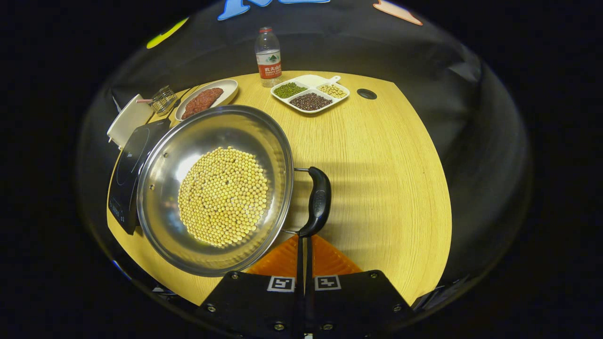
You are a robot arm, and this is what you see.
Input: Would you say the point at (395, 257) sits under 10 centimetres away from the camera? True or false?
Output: false
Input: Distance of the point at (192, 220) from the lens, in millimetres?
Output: about 184 millimetres
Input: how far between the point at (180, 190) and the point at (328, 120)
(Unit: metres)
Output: about 0.322 metres
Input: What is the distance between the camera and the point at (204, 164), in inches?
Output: about 9.0 inches
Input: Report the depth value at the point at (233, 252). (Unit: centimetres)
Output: about 15.5 centimetres
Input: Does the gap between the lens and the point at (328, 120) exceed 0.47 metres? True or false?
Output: false
